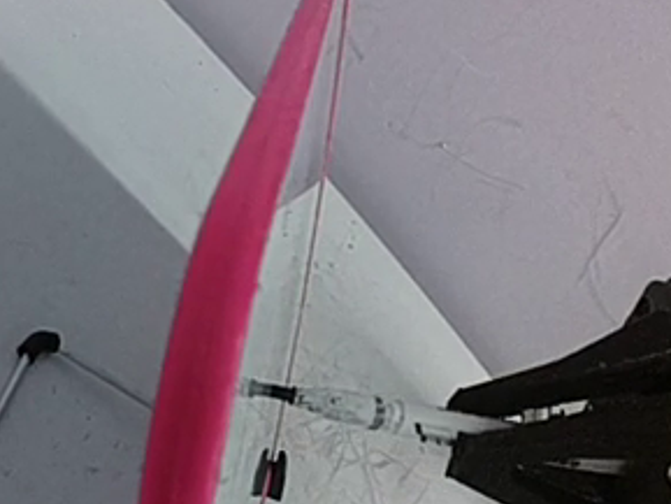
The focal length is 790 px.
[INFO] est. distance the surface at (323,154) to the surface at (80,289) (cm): 45.0
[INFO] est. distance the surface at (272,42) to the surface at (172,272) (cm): 38.7
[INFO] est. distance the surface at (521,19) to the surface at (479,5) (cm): 4.4
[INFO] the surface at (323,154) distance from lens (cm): 85.5
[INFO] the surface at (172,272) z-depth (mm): 525
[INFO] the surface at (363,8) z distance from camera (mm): 793
